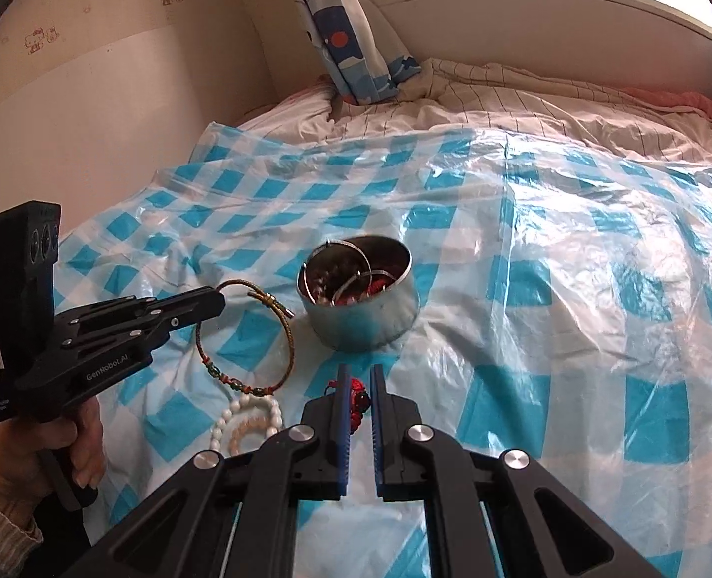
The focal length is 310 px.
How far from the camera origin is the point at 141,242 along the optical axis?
1.461 ft

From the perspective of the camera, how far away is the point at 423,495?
0.059 metres

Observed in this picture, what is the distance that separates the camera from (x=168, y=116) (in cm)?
73.4

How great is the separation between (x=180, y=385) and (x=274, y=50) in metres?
1.319

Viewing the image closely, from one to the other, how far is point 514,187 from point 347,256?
0.781 feet

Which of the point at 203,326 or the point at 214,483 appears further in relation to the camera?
the point at 203,326

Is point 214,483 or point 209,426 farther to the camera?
point 209,426

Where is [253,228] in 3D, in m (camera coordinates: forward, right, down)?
(0.446, -0.156, -0.093)

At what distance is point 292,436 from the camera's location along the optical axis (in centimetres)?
7.1

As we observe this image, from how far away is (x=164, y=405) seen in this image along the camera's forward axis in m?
0.217

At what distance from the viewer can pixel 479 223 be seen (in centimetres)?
30.2

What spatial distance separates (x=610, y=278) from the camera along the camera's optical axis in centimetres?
18.2

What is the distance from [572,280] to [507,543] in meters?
0.216

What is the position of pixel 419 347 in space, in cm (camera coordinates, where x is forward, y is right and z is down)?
(21.5, 4.6, 4.2)

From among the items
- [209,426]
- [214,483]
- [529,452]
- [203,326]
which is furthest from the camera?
[203,326]

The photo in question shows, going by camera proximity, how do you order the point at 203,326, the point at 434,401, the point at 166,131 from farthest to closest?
the point at 166,131, the point at 203,326, the point at 434,401

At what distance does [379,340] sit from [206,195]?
52.5 cm

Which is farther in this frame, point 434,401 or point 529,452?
point 434,401

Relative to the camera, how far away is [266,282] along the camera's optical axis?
315mm

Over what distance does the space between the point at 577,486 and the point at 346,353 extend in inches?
7.36

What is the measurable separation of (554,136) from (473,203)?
31.8 cm

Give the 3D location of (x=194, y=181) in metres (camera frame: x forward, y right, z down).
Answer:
(0.572, -0.352, -0.238)

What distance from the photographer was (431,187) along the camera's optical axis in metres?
0.400
